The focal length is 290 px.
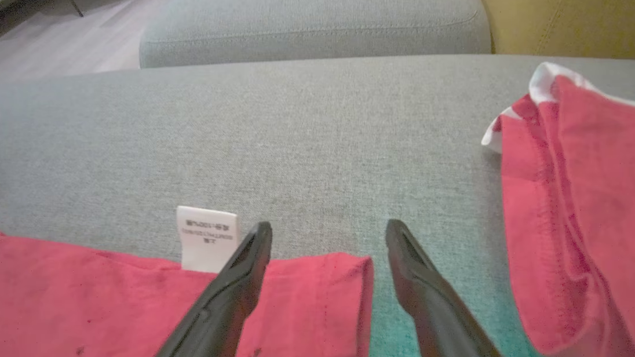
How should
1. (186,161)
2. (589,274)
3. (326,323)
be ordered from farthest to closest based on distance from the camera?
(186,161), (326,323), (589,274)

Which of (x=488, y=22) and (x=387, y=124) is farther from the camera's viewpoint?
(x=488, y=22)

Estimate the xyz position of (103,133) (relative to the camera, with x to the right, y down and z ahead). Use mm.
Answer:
(-168, -35, 227)

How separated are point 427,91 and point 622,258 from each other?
0.159 m

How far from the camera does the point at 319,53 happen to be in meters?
0.421

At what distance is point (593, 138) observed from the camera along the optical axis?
115 mm

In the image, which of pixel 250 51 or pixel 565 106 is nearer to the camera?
pixel 565 106

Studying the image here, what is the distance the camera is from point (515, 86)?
0.687ft

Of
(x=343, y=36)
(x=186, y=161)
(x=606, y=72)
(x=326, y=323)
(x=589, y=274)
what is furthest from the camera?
(x=343, y=36)

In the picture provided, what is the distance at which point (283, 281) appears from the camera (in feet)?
0.408

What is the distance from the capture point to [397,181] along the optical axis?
161mm

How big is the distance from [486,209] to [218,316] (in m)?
0.133

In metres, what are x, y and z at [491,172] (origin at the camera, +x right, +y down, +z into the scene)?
(0.096, -0.003, 0.158)

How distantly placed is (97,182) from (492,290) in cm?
23.4

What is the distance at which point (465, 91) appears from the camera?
0.210 metres

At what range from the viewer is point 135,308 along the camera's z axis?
5.05 inches

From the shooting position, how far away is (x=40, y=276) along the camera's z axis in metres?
0.141

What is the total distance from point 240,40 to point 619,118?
436 mm

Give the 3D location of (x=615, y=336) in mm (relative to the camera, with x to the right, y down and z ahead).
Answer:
(79, 42, 71)

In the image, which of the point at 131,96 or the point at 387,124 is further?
the point at 131,96

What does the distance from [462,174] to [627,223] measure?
0.074 m

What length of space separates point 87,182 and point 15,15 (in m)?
2.819

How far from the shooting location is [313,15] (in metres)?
0.412
